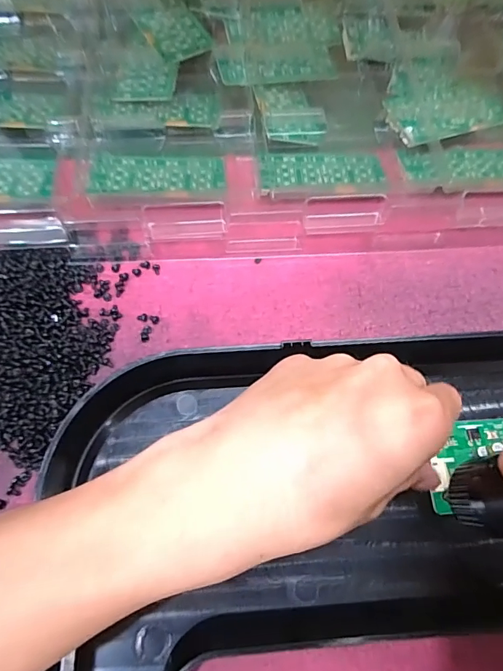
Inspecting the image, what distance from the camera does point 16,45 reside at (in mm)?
369

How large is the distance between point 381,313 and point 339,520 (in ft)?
0.540

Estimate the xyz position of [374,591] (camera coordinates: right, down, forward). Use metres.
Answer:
(0.063, 0.131, 0.235)

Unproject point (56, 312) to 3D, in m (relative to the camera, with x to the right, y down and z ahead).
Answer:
(-0.120, -0.014, 0.283)

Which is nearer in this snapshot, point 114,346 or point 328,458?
point 328,458

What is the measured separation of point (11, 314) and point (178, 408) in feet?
0.372

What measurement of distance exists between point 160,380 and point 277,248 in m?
0.121

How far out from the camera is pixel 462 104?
14.01 inches

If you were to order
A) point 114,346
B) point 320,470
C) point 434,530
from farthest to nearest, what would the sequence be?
point 114,346 > point 434,530 > point 320,470

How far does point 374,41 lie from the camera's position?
0.382 meters

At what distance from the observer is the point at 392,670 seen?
22.0 cm

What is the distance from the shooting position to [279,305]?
296mm

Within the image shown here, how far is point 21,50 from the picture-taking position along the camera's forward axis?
366 millimetres

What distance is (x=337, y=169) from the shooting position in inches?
13.12

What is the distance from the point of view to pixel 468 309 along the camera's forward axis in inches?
11.88

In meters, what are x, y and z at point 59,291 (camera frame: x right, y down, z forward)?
(-0.121, -0.028, 0.289)

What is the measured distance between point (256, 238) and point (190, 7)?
23.0cm

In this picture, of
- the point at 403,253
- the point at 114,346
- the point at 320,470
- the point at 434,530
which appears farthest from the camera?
the point at 403,253

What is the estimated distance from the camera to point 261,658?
22.1 cm

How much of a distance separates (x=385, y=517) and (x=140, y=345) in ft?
0.562

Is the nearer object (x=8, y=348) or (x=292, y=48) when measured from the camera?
(x=8, y=348)

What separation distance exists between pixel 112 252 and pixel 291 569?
0.221 m

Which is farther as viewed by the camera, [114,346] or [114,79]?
[114,79]
